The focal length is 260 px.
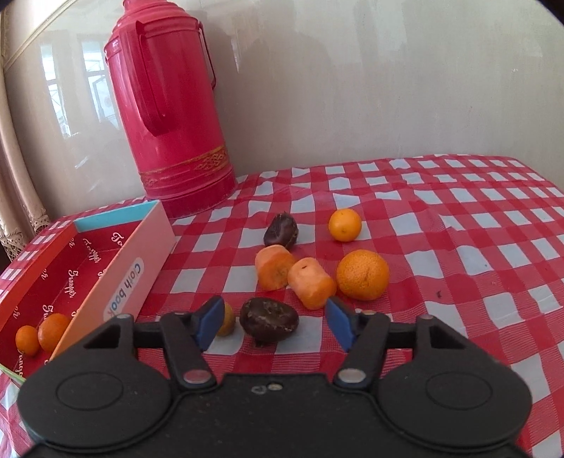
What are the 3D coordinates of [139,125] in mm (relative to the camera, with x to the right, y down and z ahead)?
(-182, -152, 294)

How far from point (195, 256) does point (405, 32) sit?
1.604 ft

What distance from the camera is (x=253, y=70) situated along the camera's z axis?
37.8cm

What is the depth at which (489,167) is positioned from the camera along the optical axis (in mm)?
340

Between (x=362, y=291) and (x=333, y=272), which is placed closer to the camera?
(x=362, y=291)

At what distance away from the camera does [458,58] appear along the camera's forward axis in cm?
30.8

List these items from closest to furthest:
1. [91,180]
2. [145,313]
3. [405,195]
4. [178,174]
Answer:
1. [145,313]
2. [405,195]
3. [178,174]
4. [91,180]

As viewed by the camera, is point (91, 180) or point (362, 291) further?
point (91, 180)

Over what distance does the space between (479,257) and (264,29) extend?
44.5cm

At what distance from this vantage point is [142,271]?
0.226m

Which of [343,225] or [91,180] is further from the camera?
[91,180]

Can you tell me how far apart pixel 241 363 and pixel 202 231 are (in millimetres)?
196

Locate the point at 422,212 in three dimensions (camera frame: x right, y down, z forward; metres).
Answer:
(0.161, -0.029, 0.256)

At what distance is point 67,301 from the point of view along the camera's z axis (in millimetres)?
237

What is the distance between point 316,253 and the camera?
0.242 metres

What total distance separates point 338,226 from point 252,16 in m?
0.384

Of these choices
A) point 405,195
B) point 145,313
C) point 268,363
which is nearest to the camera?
point 268,363

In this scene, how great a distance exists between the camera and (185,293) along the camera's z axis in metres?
0.228

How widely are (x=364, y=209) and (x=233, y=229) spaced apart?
15.4 cm

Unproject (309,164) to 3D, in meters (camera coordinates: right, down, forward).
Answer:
(0.062, -0.136, 0.464)

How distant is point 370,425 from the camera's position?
40 mm

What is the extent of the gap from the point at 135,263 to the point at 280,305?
14.1 cm

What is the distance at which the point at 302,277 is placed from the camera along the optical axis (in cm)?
18.5
